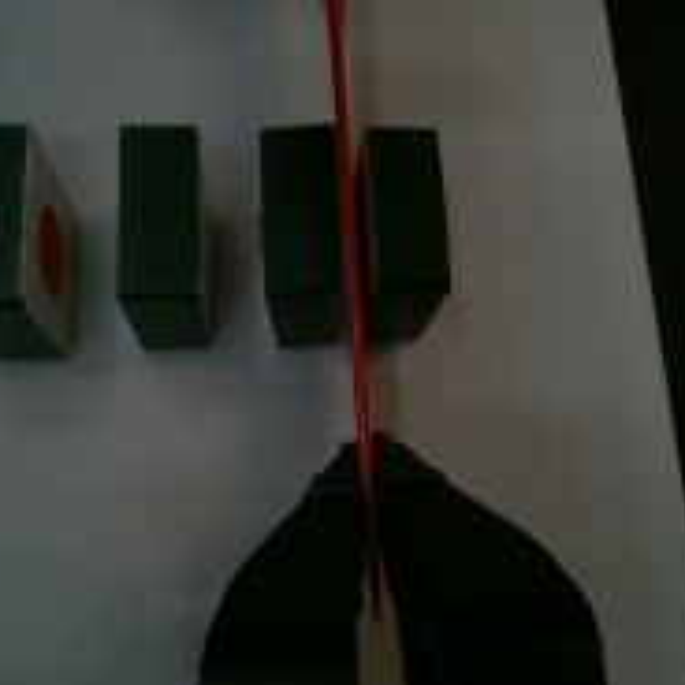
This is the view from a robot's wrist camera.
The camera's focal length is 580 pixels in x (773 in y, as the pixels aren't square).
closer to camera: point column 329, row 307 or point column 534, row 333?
Point column 329, row 307, by the look of it.
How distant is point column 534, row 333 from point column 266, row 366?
Around 3.4 in, point to point.
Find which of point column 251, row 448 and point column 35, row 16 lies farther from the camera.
I'd go with point column 35, row 16.
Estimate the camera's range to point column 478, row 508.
About 4.0 in from the camera.
